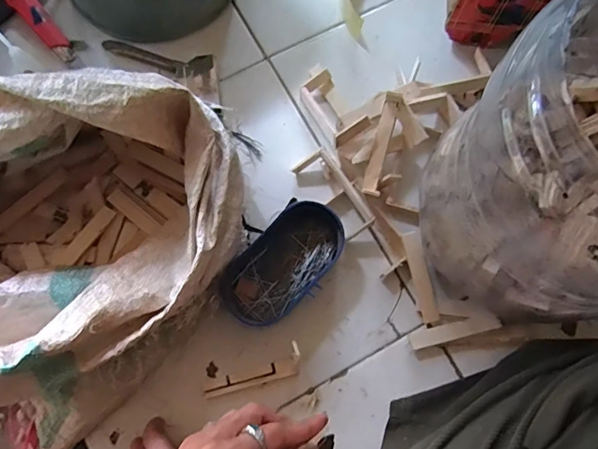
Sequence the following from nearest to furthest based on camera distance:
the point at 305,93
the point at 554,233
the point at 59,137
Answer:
the point at 554,233, the point at 59,137, the point at 305,93

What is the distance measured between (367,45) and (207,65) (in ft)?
0.710

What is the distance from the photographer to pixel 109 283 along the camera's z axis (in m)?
0.442

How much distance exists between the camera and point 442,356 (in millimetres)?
538

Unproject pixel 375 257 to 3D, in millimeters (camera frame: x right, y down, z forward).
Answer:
(92, 40, 561)

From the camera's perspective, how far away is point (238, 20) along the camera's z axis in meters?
0.634

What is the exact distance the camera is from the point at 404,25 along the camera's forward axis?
2.099 feet

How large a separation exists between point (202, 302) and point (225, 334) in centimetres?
5.0

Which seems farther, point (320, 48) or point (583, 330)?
point (320, 48)

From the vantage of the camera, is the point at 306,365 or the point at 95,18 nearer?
the point at 306,365

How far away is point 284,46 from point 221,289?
0.343 meters

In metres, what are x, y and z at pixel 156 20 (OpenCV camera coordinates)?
(-0.185, -0.265, 0.608)

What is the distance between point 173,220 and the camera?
20.30 inches

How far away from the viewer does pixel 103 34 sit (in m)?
0.625

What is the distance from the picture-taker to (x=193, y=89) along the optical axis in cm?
59.0

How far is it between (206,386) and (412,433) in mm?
231

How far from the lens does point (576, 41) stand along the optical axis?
1.360 feet

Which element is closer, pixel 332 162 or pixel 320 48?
pixel 332 162

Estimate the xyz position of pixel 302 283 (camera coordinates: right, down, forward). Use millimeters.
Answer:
(4, 69, 549)

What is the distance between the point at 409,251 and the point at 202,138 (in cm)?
26.8

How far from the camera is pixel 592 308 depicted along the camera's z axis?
1.420ft

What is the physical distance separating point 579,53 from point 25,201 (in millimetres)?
616

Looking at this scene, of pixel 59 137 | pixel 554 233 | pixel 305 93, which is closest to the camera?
pixel 554 233
